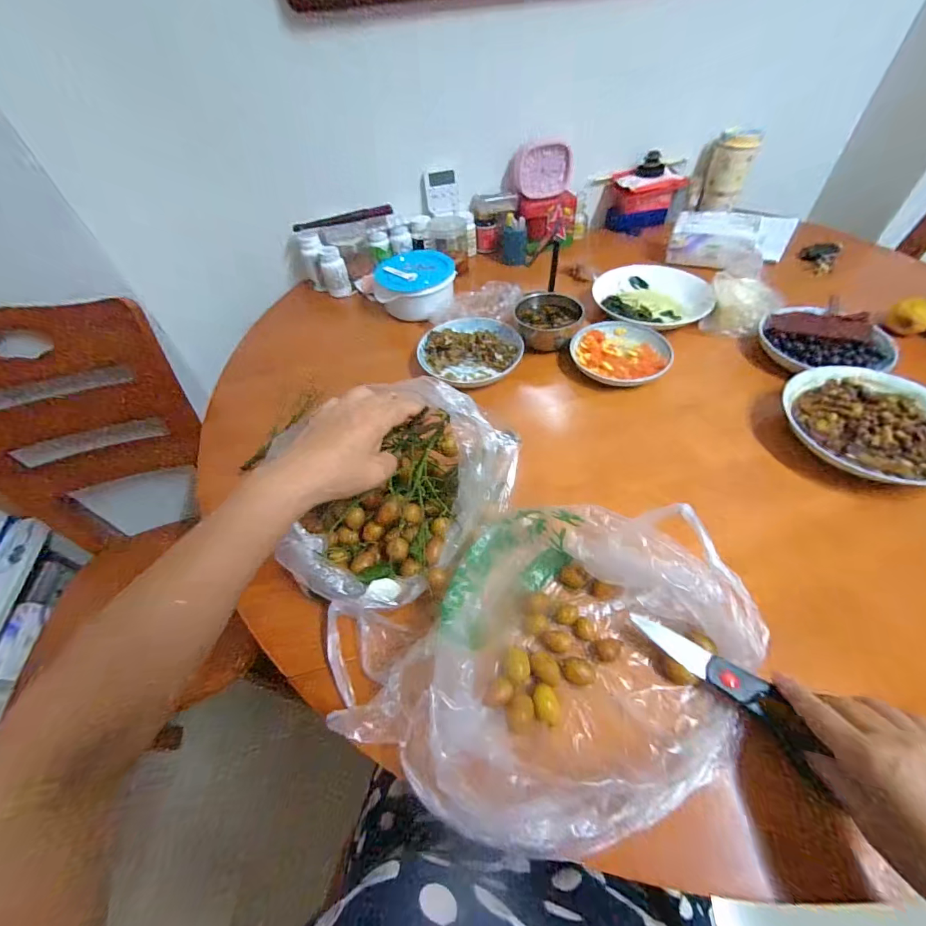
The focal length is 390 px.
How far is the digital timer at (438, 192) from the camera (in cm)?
88.2
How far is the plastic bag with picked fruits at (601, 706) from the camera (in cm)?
34.1
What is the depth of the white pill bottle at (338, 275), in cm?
86.6
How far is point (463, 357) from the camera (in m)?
0.657
